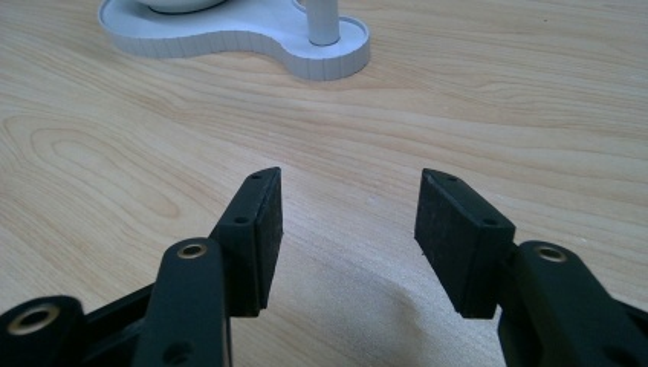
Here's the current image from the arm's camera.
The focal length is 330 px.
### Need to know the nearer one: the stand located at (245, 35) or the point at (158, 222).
I'd say the point at (158, 222).

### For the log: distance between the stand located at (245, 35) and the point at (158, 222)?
Around 14.8cm.

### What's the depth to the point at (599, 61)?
The camera is 20.2cm from the point at (599, 61).

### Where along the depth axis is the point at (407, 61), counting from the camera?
Maybe 21.7cm.

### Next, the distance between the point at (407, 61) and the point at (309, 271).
I'd say 15.6cm.

